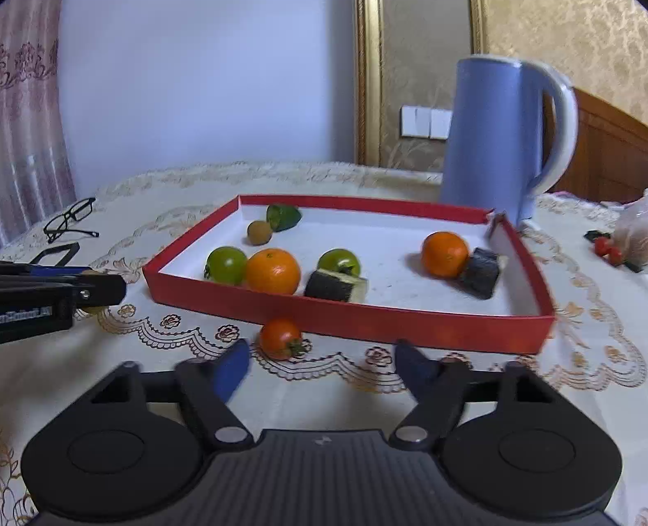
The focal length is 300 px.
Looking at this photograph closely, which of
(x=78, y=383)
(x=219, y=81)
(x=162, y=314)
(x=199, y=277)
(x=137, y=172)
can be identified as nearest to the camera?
(x=78, y=383)

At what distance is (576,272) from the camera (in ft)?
0.798

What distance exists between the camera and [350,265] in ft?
0.708

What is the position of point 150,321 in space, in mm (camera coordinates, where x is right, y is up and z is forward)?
(-128, -43, 199)

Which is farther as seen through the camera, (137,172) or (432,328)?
(137,172)

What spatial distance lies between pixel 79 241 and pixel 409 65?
807 mm

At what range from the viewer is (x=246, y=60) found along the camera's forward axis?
73.8 centimetres

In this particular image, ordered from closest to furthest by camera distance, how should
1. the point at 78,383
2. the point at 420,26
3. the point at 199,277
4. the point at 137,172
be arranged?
the point at 78,383 → the point at 199,277 → the point at 420,26 → the point at 137,172

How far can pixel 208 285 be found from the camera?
0.191 m

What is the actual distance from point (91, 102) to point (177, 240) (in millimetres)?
1084

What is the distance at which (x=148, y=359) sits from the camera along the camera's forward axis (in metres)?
0.167

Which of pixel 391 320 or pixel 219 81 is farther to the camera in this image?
pixel 219 81

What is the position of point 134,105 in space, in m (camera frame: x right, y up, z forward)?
(-0.644, 0.544, 0.803)

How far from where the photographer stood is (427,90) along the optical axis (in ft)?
2.272

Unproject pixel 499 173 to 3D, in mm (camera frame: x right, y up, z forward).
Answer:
(202, 104, 303)

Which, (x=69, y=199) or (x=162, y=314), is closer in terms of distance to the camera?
(x=162, y=314)

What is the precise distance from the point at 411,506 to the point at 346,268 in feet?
0.591

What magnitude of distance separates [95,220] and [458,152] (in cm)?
55.0

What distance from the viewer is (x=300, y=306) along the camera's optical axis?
0.179m

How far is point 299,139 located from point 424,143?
356 mm

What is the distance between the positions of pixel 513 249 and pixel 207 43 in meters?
0.957

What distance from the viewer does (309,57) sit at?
0.724 m

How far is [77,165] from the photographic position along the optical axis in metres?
0.911
